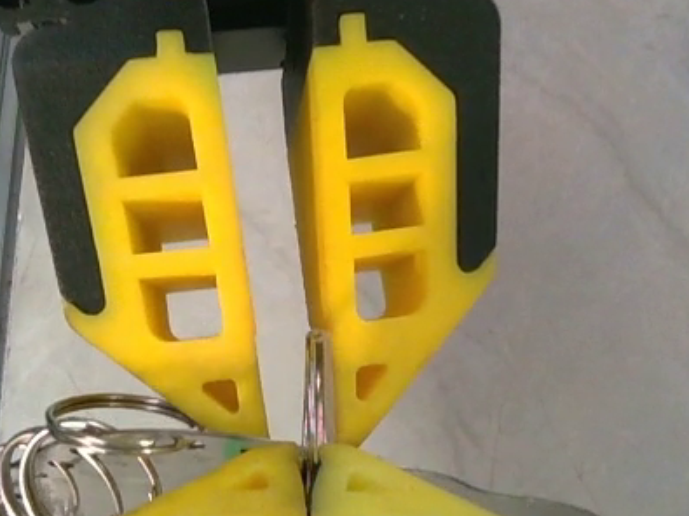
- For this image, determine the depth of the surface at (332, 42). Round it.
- 9 centimetres from the camera.
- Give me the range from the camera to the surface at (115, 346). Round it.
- 10 centimetres.
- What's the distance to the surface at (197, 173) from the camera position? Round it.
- 9 centimetres from the camera.
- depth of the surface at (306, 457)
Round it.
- The camera is 9 centimetres from the surface at (306, 457).
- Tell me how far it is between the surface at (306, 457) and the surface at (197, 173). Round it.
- I get 4 centimetres.
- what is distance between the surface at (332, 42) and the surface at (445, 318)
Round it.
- I'd say 4 centimetres.
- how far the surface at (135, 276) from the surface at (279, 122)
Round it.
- About 32 centimetres, straight-line.
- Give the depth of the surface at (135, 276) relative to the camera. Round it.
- The surface at (135, 276) sits about 10 centimetres away.
